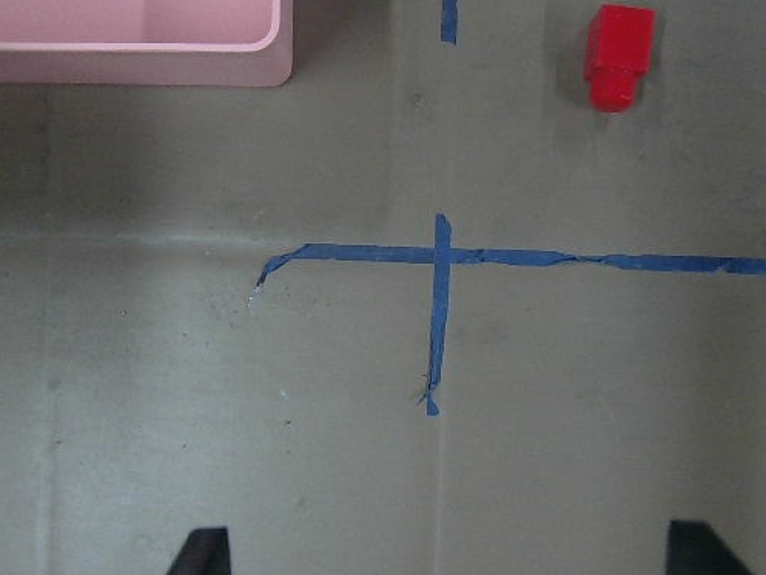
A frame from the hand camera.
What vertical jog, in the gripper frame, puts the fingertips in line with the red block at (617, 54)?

Up 16.1 centimeters.

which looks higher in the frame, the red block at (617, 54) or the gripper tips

The red block at (617, 54).

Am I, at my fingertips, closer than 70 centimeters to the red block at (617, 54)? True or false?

True.

